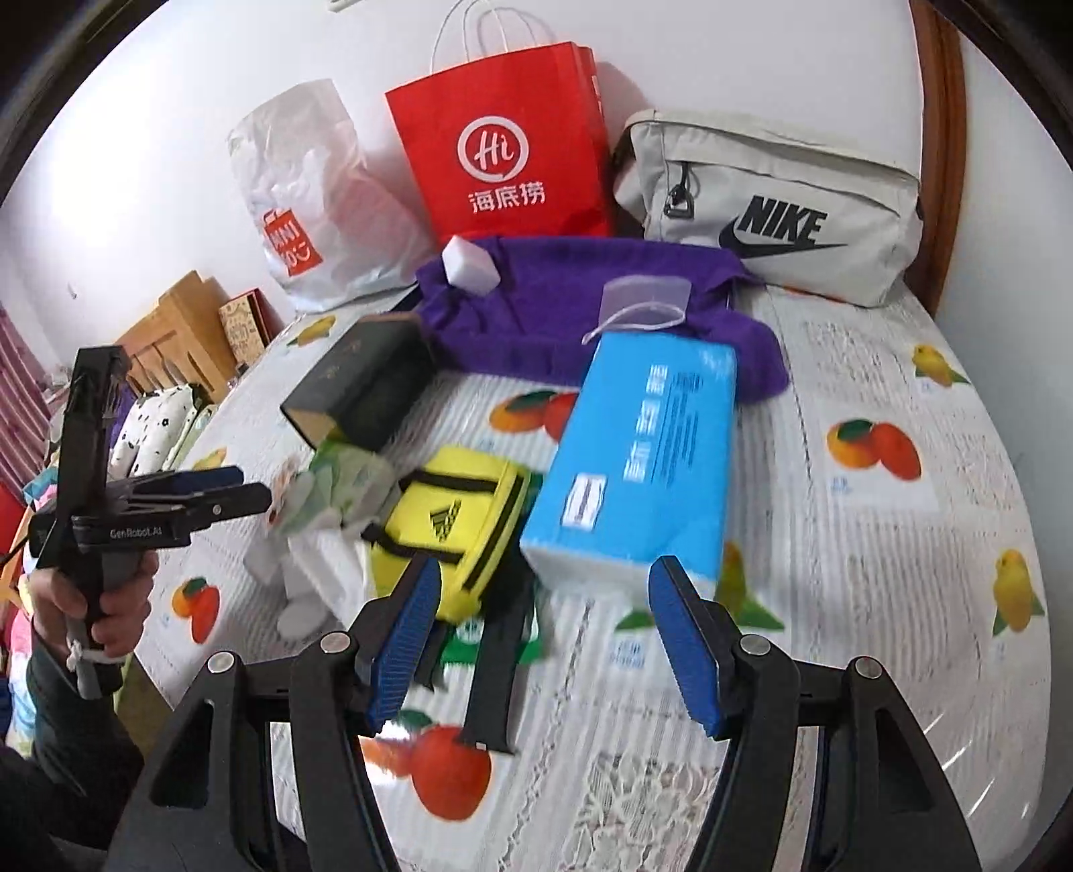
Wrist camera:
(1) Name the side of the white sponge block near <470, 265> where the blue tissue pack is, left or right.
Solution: right
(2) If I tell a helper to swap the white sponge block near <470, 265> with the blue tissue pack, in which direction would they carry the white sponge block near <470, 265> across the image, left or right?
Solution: right
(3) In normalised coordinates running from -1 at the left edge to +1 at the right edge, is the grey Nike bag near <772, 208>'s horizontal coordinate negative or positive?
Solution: positive
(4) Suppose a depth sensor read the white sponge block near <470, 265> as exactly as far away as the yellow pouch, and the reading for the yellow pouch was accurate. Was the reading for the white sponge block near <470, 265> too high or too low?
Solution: too low
